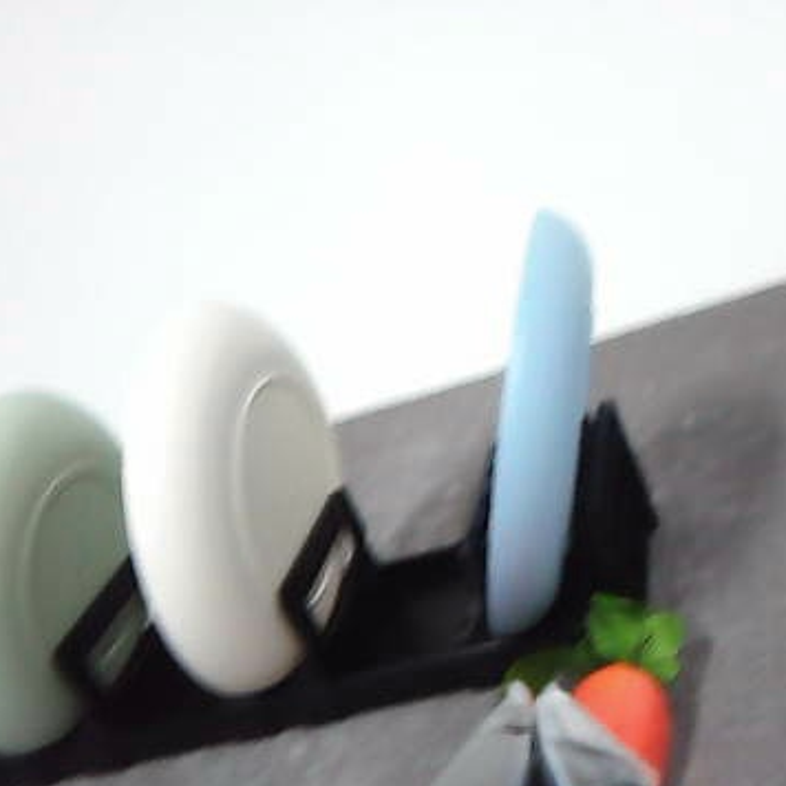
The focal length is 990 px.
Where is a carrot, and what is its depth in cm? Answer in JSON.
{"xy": [619, 694], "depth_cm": 38.3}
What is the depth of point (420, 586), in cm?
56.2
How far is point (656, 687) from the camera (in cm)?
39.3
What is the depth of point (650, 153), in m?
0.724
